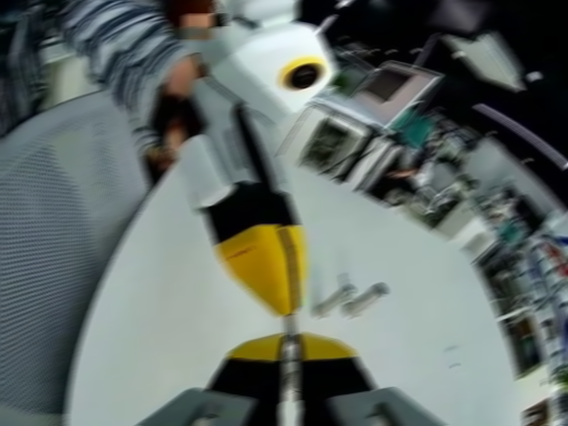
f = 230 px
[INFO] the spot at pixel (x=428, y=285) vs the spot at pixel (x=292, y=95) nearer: the spot at pixel (x=292, y=95)
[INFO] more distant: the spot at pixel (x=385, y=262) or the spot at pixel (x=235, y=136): the spot at pixel (x=385, y=262)
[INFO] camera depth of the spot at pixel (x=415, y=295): 384 mm
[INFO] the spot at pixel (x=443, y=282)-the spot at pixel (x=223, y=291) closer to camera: the spot at pixel (x=223, y=291)
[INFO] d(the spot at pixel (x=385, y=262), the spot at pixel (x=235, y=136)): 409 mm
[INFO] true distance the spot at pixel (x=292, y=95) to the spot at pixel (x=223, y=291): 206 mm
